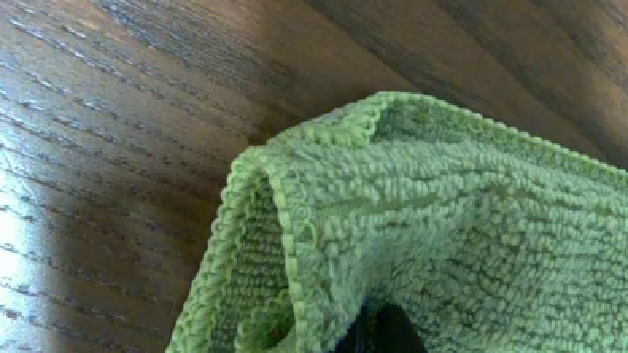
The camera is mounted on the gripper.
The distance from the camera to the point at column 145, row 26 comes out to 8.1 cm.
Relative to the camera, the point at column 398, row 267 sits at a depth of 8.8 cm.
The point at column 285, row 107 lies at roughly 9.0 cm from the camera.
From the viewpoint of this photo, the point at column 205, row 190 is 8.9 cm away.
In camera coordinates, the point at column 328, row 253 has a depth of 7.4 cm.
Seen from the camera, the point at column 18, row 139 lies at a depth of 8.0 cm.
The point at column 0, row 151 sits 8.0 cm from the camera.
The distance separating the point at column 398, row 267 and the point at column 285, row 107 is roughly 3.4 cm.
